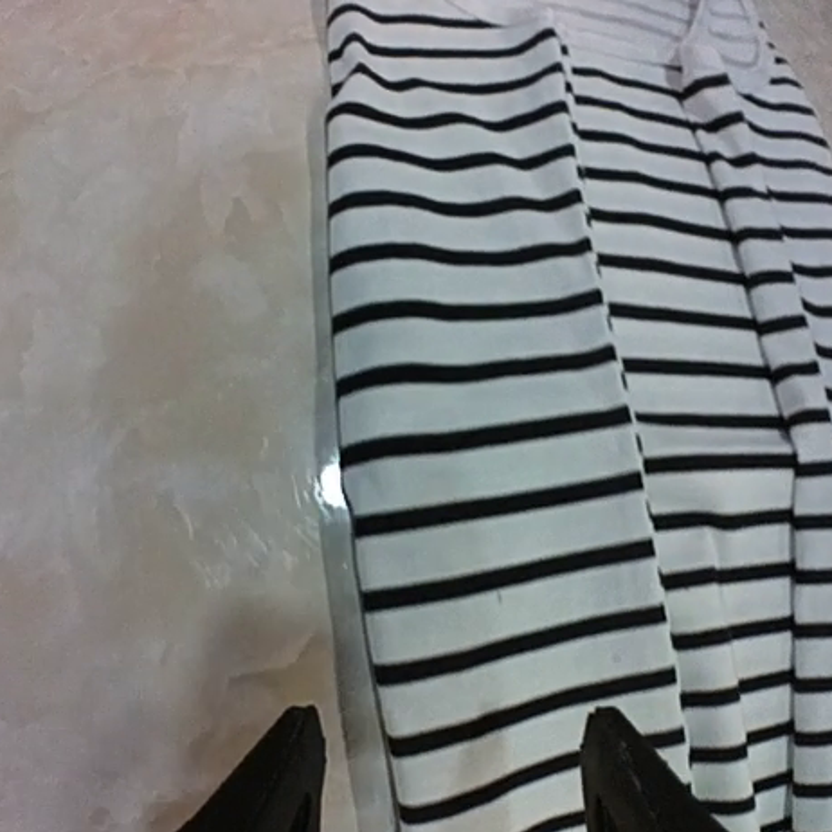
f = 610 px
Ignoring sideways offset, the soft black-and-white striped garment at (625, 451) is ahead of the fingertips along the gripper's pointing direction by 0.082 m.
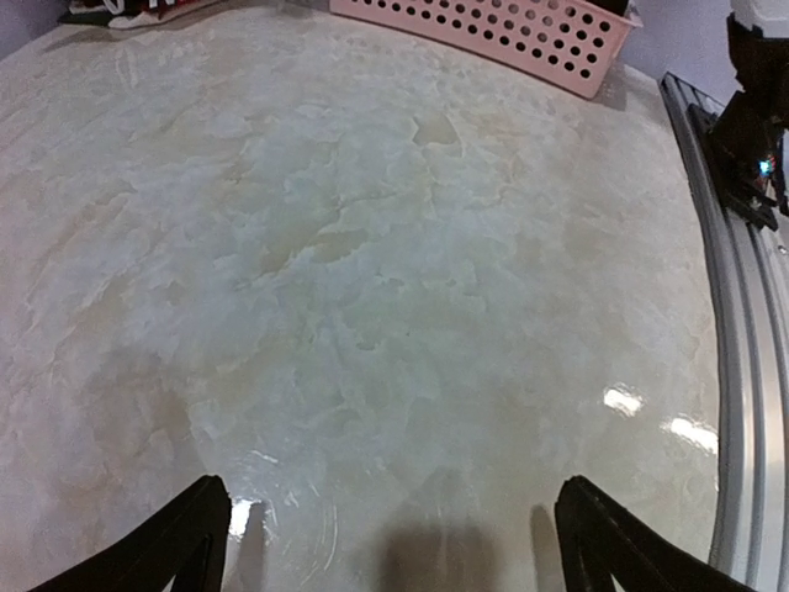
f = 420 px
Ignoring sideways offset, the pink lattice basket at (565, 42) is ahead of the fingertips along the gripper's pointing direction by 0.278 m.
